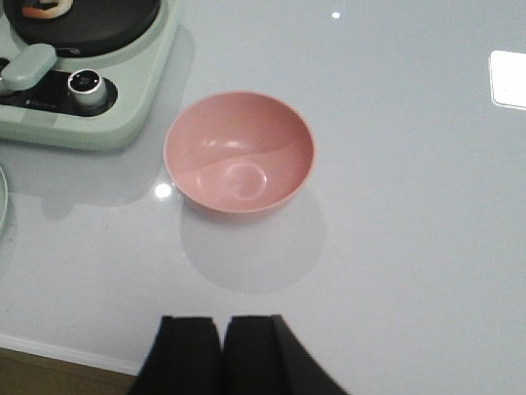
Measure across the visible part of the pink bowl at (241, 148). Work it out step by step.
Real span ≈ 13.2 cm
Edge pixels: (164, 151), (315, 151)
Apparent span = 315 - 164 = 151 px
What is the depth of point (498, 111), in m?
0.51
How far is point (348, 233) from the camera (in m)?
0.44
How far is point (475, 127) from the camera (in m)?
0.50
